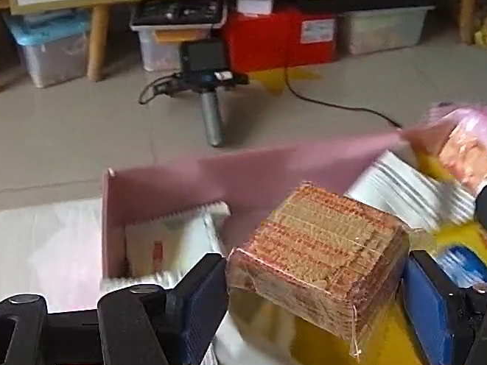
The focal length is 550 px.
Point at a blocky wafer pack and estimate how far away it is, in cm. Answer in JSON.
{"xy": [320, 268], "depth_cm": 14.1}
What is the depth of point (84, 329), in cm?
8.7
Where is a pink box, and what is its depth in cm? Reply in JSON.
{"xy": [201, 185], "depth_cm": 31.1}
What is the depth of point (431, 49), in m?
1.294
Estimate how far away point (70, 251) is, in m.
0.294
